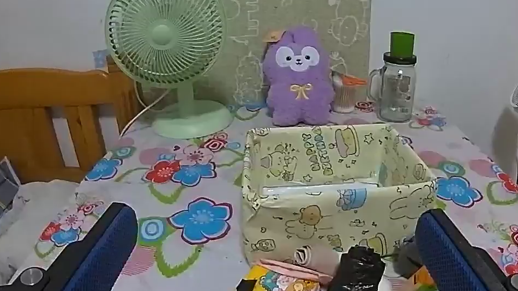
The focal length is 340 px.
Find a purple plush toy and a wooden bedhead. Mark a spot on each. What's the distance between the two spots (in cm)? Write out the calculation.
Purple plush toy: pixel (299, 78), depth ~ 68.5 cm
Wooden bedhead: pixel (20, 116), depth ~ 78.0 cm
Difference in the image plane ~ 79.9 cm
Depth difference = 78.0 - 68.5 = 9.5 cm
Distance = sqrt(difference in the image plane**2 + depth difference**2) = sqrt(79.9**2 + 9.5**2) = 80.5 cm
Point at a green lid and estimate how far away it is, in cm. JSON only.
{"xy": [403, 44], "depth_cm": 65.2}
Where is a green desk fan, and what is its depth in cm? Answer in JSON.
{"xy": [168, 51], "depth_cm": 54.5}
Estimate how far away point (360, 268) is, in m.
0.24
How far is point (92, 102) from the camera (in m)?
0.78
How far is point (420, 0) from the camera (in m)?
0.75
